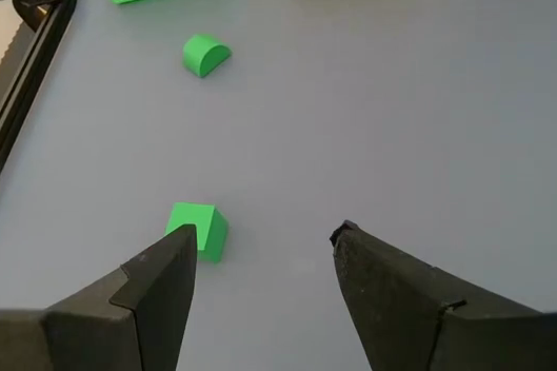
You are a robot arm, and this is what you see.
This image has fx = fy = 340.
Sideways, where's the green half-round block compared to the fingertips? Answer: 3.6 centimetres left
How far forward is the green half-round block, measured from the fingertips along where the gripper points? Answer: About 22.9 centimetres
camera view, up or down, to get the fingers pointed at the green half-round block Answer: Up
